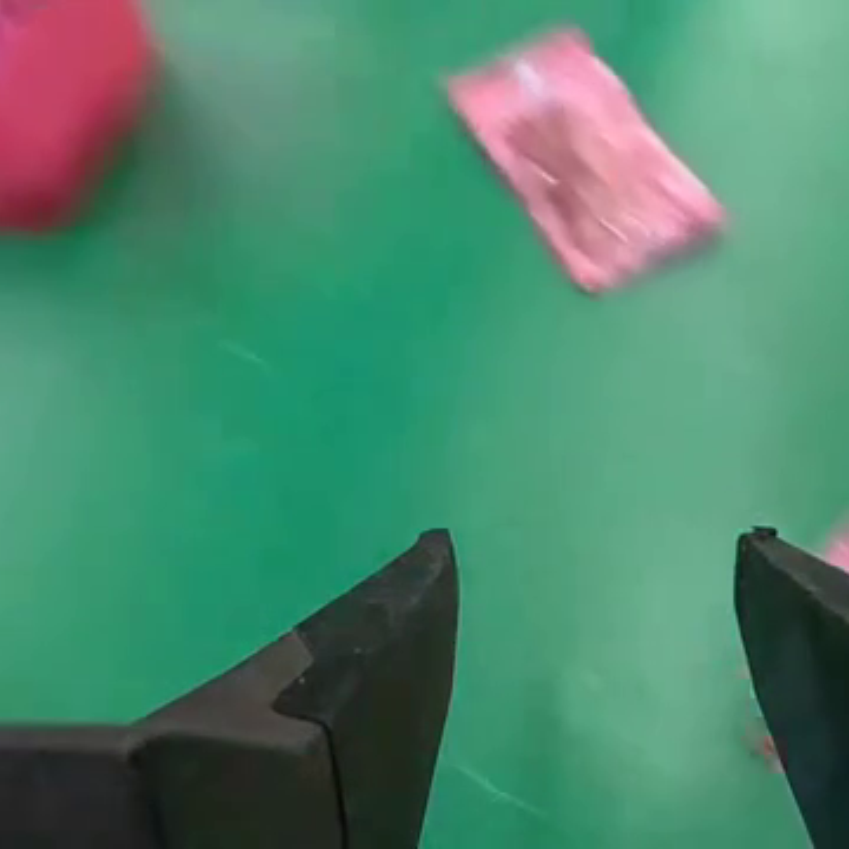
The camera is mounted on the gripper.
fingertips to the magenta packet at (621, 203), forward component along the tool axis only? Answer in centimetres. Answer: 20.1 cm
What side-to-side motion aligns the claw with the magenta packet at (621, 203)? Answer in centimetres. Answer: 2.3 cm right
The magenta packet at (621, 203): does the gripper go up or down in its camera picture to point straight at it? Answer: Up
